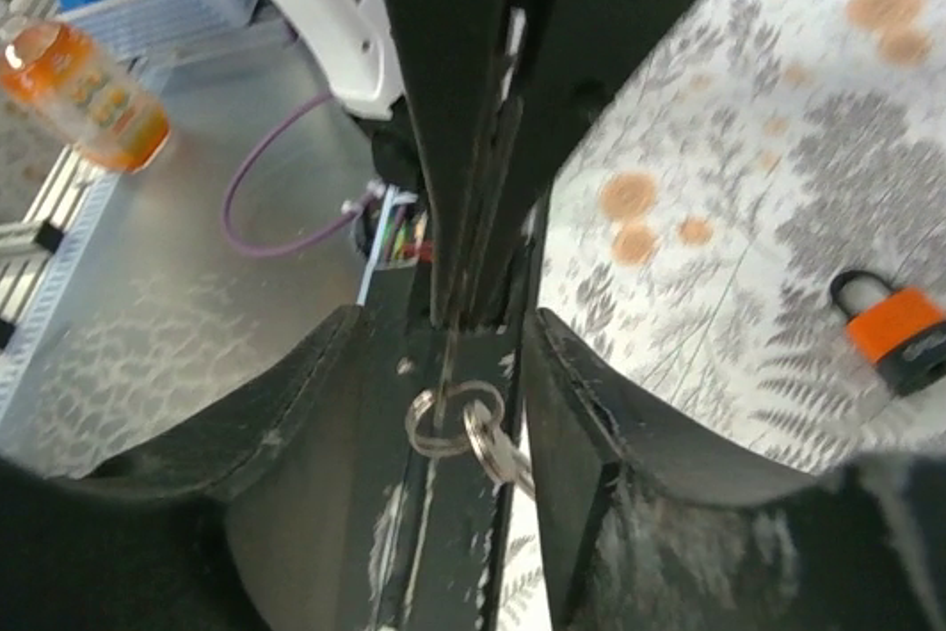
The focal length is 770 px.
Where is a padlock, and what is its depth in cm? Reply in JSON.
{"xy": [914, 345], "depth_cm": 37.2}
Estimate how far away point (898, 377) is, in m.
0.372
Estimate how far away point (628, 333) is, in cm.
46.5
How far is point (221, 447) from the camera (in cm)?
7.9
